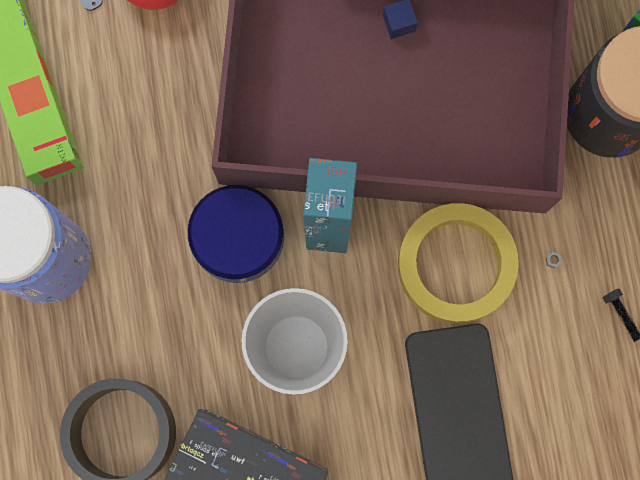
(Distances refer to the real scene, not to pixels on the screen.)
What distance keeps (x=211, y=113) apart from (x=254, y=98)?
0.042 metres

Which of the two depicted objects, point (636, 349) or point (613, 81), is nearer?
point (613, 81)

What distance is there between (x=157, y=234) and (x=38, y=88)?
16.8 cm

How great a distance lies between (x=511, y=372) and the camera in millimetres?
1035

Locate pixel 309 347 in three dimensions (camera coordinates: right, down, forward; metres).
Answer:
(-0.009, 0.096, 1.034)

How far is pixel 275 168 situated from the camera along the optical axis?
38.85 inches

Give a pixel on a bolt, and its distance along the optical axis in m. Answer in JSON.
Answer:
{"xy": [622, 313], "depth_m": 1.031}

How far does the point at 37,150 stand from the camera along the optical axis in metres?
1.026

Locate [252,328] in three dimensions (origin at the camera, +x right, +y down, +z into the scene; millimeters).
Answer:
(-57, 74, 973)

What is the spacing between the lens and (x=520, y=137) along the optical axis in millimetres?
1065

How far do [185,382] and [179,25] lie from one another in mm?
333

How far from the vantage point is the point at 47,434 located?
1.027m

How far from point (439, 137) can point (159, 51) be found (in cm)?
27.3

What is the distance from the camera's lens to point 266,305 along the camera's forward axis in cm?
97.0

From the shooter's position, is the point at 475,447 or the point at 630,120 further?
the point at 475,447

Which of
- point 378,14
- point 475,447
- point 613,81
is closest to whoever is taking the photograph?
point 613,81

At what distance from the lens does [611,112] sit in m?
0.952

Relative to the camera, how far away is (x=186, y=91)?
1.075 m
